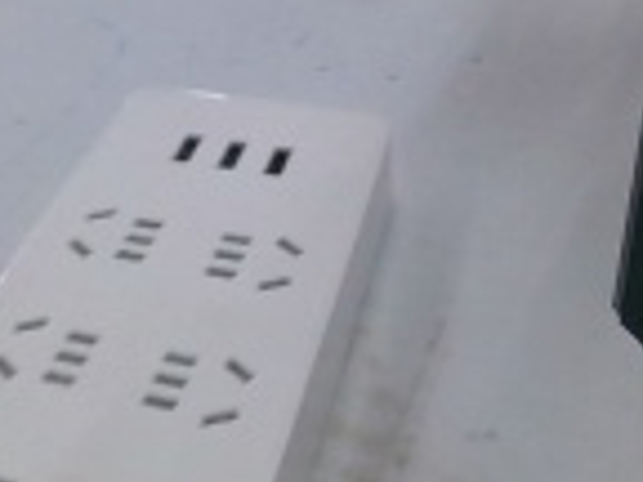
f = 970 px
Is it the case that the surface at (430, 216) is closer to the camera than the surface at (323, 73)? Return a boolean.
True
Please compare the surface at (520, 113) and the surface at (145, 323) and say which is nearer to the camera.
The surface at (145, 323)
For this image, determine the depth of the surface at (622, 153). Measure in cm.
33.1 cm
How far away does the surface at (64, 234) sit from the point where this was shot (cm)?
26.0 cm
Please verify whether the lens is less than 20 cm from the surface at (158, 216). Return a boolean.
False
What distance separates the surface at (158, 216) from the surface at (622, 153) (cm)?
16.0 cm
